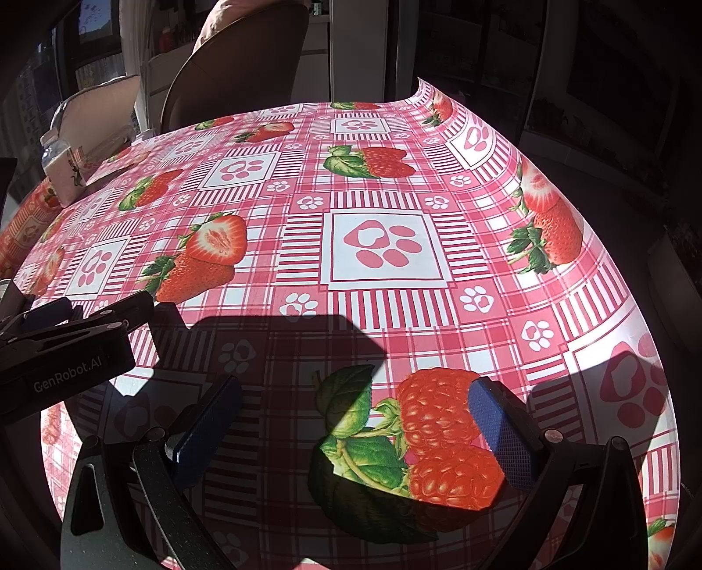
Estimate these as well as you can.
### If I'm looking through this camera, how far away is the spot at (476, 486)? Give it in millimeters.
93 millimeters from the camera.

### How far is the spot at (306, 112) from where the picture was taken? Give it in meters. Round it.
Approximately 0.40 meters.

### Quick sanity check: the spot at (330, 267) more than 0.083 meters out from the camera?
Yep.

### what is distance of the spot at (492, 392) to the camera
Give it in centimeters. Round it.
About 9 centimeters from the camera.

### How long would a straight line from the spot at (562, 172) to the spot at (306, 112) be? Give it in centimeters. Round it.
Approximately 234 centimeters.

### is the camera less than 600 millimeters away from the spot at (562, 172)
Nope.

